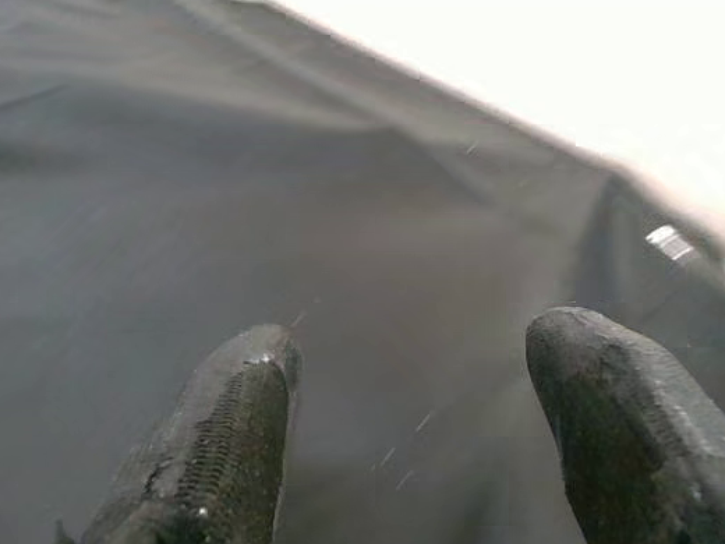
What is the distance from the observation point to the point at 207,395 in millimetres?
72

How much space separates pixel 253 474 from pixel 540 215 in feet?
0.648

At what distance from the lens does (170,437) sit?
2.61 inches

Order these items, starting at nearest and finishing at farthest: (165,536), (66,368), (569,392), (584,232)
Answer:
(165,536)
(569,392)
(66,368)
(584,232)

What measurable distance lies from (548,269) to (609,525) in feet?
0.487

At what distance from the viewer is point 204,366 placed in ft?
0.273

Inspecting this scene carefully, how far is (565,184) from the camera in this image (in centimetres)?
25.9

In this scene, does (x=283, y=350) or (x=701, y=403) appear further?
(x=283, y=350)

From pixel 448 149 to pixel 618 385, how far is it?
21.7 cm

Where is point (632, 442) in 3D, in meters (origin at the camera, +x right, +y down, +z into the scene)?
(0.031, 0.020, 0.065)

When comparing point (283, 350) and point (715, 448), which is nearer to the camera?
point (715, 448)

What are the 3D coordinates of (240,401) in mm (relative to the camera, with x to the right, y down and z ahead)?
(-15, 16, 71)

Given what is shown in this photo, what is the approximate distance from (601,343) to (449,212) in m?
0.161

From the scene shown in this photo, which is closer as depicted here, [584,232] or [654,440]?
[654,440]

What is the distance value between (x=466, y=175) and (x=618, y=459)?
202 mm

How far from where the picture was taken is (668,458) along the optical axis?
6.0cm

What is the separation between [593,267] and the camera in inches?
8.41

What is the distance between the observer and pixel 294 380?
9.5 cm

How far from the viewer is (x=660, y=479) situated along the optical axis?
0.061m

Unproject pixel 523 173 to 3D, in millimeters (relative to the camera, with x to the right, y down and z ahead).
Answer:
(74, -45, 264)

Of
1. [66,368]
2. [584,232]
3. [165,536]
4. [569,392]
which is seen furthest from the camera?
[584,232]

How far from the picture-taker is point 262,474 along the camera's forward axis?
0.073 m
